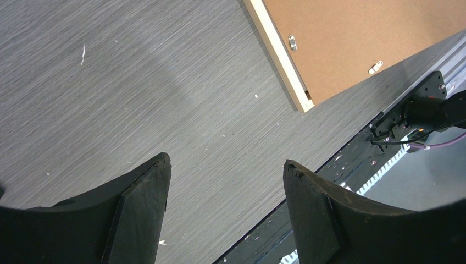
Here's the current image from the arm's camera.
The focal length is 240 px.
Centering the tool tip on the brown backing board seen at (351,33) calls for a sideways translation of 183 millimeters to the right.
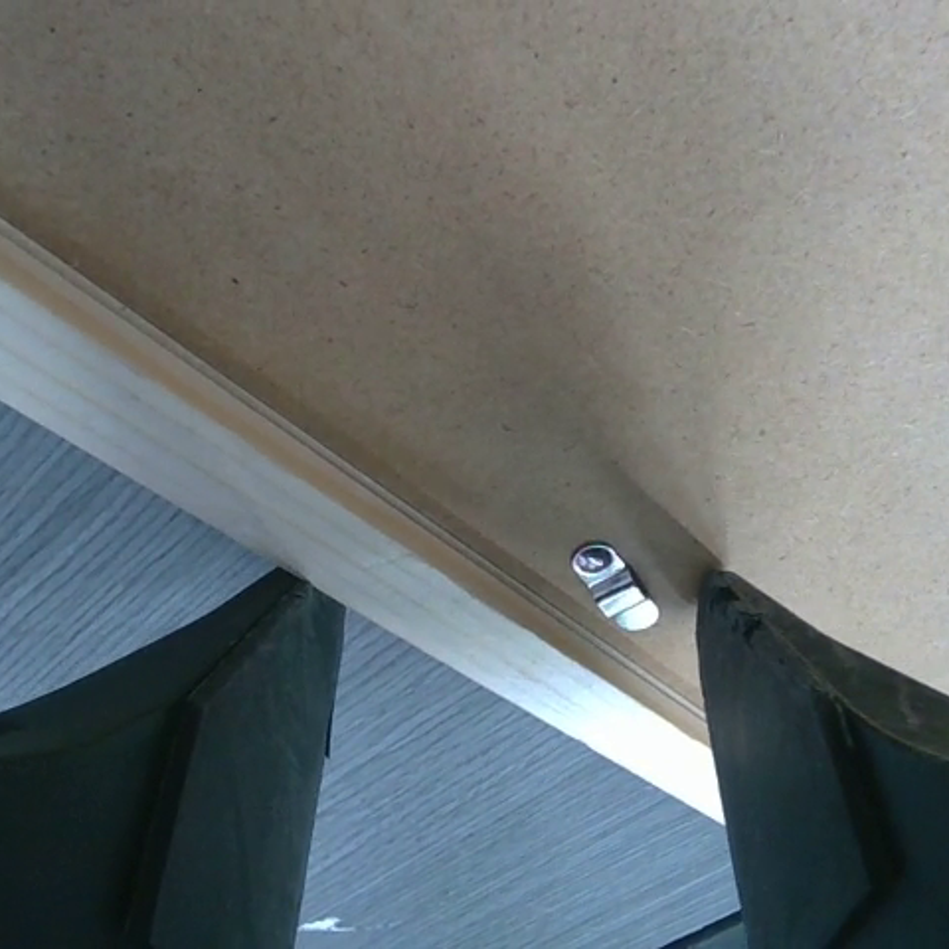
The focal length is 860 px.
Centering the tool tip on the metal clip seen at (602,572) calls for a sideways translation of 14 millimeters to the right.
